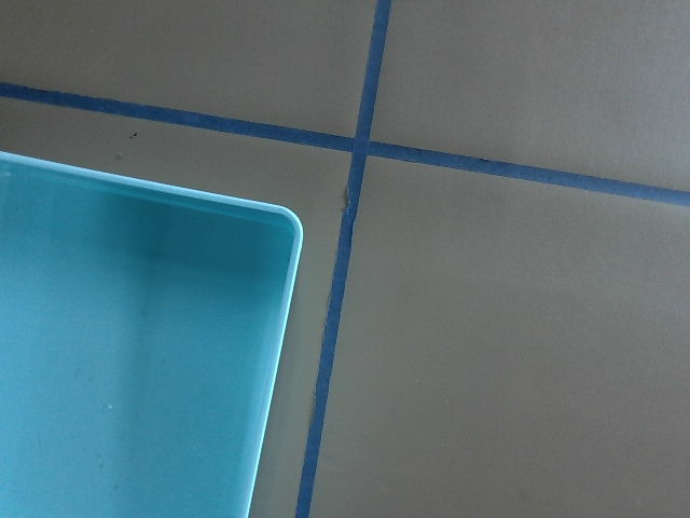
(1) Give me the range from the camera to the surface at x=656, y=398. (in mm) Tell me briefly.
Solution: The surface at x=656, y=398 appears at a camera distance of 368mm.
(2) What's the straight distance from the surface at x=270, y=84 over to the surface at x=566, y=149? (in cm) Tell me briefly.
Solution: distance from the surface at x=270, y=84 to the surface at x=566, y=149 is roughly 21.7cm
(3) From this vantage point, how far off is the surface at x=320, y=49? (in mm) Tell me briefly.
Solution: The surface at x=320, y=49 appears at a camera distance of 354mm.
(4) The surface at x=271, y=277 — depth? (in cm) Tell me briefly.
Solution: The surface at x=271, y=277 sits 36.0cm from the camera.
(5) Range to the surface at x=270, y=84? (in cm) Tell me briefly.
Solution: The range from the camera to the surface at x=270, y=84 is 35.4cm.
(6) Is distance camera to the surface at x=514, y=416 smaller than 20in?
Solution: yes
